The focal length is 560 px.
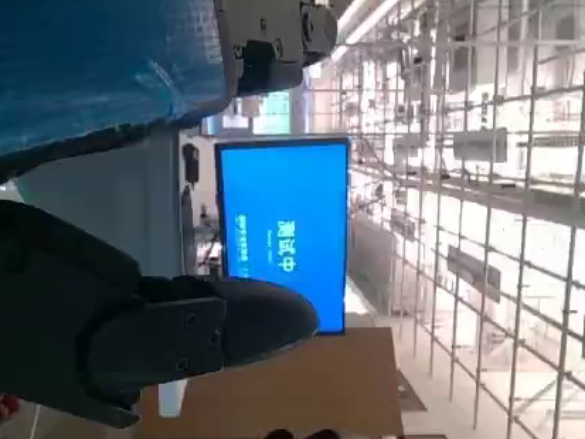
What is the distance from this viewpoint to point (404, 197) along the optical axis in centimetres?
534.6

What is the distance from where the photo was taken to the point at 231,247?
1.483 metres

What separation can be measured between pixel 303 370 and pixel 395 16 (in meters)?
3.349

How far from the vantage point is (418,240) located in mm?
5039

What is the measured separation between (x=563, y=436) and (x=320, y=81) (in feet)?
11.701

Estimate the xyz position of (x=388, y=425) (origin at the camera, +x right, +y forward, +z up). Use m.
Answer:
(0.615, 3.580, -1.324)

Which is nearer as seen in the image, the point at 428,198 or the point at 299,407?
the point at 299,407

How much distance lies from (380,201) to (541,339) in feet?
6.984

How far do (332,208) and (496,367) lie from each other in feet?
10.384

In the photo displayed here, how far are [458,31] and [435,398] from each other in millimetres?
2918

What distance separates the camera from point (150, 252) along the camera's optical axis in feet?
3.708

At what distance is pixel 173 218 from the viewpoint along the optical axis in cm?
112.0

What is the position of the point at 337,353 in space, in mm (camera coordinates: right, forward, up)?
(314, 3910, -940)

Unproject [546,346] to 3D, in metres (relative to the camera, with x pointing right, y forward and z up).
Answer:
(1.643, 3.729, -0.828)

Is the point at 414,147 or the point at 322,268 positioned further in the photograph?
the point at 414,147

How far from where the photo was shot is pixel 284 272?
4.960 feet

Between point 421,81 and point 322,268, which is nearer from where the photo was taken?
point 322,268

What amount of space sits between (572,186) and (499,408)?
163.4 centimetres

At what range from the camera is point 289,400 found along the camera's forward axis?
11.782 feet

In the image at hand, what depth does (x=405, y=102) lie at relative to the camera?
16.978 ft

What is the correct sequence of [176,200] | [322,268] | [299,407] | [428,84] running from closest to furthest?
[176,200]
[322,268]
[299,407]
[428,84]

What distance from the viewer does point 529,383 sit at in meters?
3.838

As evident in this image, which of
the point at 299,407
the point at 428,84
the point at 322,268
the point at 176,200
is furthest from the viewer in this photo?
the point at 428,84
